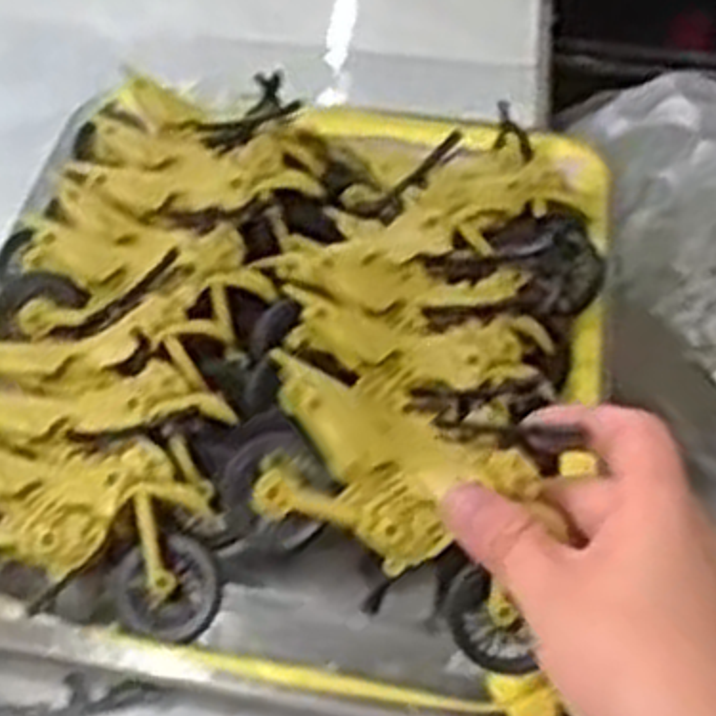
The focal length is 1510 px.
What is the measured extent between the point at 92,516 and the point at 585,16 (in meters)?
1.12

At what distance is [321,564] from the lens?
21.85 inches

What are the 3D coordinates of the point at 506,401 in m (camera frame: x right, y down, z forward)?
(0.056, 0.017, 0.578)

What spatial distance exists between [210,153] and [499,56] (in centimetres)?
23.8

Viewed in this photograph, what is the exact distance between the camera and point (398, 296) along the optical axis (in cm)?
60.6

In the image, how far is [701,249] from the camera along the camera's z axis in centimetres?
64.9

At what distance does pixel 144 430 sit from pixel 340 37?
0.39 m

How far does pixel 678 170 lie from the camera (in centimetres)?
68.4

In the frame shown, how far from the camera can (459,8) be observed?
2.914 ft

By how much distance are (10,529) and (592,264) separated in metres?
0.28

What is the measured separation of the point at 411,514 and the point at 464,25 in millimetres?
444

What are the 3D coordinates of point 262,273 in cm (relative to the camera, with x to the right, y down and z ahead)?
(-3.9, -3.4, 60.9)

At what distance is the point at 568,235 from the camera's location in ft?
2.16

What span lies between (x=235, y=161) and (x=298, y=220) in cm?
3.8

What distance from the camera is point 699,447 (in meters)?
0.65

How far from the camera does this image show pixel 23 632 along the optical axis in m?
0.49

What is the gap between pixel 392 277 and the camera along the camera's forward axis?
0.61 meters

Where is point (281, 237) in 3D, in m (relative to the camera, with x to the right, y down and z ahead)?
(-0.033, -0.051, 0.642)
